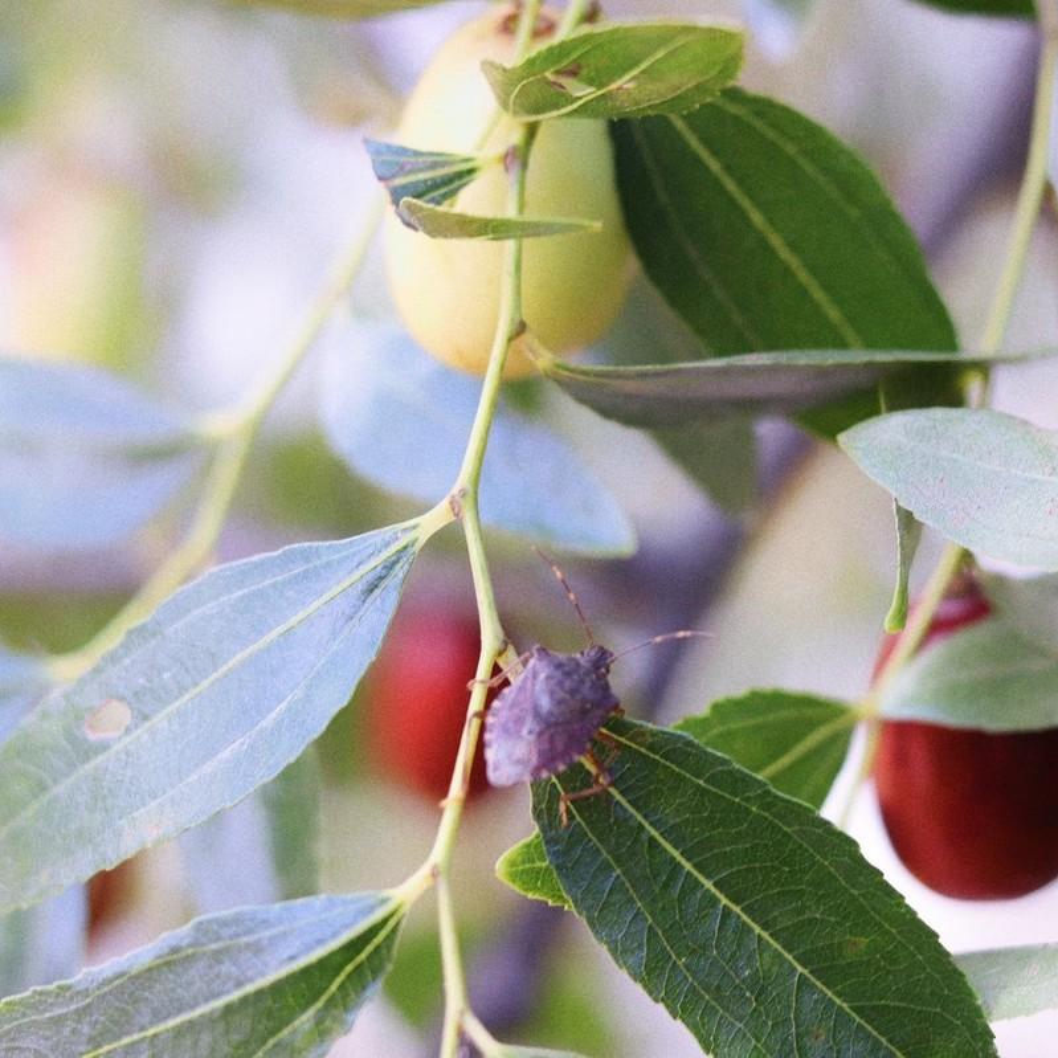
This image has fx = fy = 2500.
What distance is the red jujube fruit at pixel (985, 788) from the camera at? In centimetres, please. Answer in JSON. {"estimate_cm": 24.2}
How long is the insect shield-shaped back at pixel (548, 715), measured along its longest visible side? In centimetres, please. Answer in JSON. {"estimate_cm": 1.3}
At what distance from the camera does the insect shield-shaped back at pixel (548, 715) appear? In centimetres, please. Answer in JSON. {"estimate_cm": 17.9}
